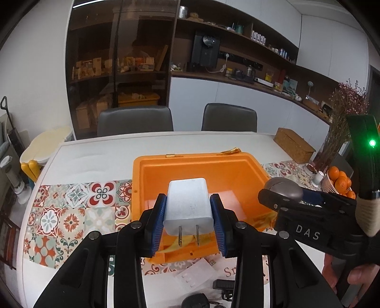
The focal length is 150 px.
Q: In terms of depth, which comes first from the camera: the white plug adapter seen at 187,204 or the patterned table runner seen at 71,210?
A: The white plug adapter.
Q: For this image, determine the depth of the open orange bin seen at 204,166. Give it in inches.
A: 13.6 inches.
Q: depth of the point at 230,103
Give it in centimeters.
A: 120.7 centimeters.
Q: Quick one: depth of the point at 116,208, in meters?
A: 0.349 meters.
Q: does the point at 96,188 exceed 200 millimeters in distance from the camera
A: Yes.
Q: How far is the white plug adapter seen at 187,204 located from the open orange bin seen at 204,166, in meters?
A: 0.245 meters.
